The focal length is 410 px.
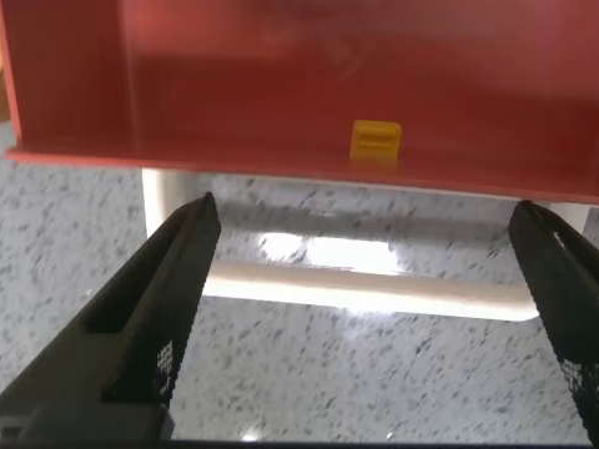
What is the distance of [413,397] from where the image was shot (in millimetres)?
206

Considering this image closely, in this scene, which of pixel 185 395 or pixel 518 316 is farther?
pixel 185 395

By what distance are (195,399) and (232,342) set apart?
4.3 cm

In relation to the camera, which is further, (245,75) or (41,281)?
(41,281)

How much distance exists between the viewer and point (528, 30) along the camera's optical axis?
0.145m

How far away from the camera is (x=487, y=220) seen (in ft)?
0.567

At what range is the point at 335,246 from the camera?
18.4 cm

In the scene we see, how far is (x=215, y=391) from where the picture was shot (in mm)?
217

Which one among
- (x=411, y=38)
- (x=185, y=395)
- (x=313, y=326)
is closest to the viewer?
(x=411, y=38)

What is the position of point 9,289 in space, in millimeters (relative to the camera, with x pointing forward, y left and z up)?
(208, 141, -32)

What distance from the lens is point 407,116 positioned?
0.160 meters

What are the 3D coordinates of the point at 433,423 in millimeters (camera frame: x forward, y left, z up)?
(210, -72, -107)

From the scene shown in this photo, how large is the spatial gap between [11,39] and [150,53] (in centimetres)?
6.3

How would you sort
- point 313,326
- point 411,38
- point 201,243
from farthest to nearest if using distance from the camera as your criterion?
point 313,326
point 411,38
point 201,243

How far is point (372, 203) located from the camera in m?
0.176

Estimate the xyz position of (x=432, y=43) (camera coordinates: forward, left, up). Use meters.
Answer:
(0.151, -0.051, 0.069)

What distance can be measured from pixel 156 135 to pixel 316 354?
0.126 metres

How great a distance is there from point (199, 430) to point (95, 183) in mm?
142

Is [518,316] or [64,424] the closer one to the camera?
[64,424]

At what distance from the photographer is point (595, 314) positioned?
80 mm

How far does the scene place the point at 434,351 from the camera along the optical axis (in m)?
0.196

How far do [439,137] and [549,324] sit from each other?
0.087 m

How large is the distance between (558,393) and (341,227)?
0.476 feet
